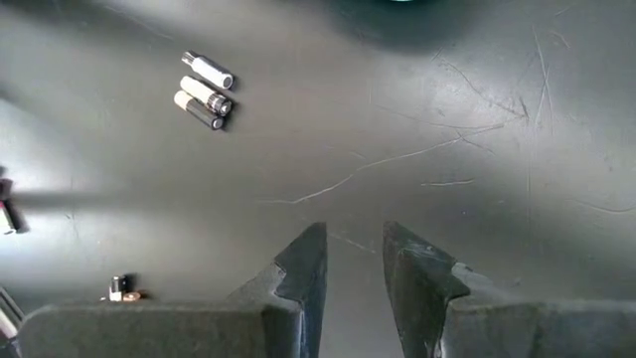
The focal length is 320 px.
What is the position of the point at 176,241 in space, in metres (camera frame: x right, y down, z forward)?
(-0.137, 0.057, 0.299)

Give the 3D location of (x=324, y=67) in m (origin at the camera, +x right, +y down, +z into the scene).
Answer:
(0.001, -0.083, 0.236)

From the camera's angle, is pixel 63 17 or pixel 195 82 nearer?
pixel 195 82

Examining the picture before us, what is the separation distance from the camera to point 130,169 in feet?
1.064

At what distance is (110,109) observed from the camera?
0.336 metres

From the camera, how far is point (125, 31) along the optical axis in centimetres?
32.5

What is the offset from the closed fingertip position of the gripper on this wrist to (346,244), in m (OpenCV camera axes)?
(0.006, 0.027, 0.122)

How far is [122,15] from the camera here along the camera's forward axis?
0.325 meters

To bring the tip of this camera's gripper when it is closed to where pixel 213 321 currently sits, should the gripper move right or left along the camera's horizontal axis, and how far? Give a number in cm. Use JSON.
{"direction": "left", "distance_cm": 2.2}

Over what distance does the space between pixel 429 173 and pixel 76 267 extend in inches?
15.74

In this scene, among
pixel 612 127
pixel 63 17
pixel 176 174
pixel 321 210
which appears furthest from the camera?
pixel 63 17

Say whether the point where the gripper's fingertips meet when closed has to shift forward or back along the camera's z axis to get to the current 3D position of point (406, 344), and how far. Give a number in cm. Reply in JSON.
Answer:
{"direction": "back", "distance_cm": 2.8}

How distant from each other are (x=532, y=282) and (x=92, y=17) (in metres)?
0.470

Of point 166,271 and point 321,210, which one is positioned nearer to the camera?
point 321,210

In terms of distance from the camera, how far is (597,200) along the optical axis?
0.172 meters

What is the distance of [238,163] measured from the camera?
0.269 m

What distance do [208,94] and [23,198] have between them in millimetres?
338

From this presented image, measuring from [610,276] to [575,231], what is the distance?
2.8 centimetres

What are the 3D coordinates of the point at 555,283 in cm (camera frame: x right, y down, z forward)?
(13.2, 5.9, 18.0)

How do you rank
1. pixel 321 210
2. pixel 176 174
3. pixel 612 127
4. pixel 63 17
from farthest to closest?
1. pixel 63 17
2. pixel 176 174
3. pixel 321 210
4. pixel 612 127

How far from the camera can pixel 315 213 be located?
240 mm

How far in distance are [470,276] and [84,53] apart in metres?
0.442

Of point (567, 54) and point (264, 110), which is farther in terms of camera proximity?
point (264, 110)

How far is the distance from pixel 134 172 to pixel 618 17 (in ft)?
1.264

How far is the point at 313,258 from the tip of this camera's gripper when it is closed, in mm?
35

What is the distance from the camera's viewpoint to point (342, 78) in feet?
0.754

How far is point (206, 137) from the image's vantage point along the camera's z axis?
28.3 cm
